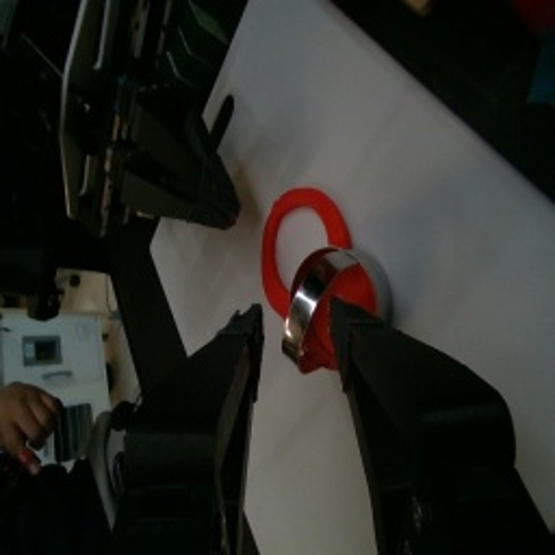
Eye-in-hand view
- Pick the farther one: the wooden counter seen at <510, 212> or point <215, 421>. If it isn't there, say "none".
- none
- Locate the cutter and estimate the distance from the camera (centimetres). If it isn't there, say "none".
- <354, 285>, 18 centimeters
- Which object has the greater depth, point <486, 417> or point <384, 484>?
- Point <384, 484>
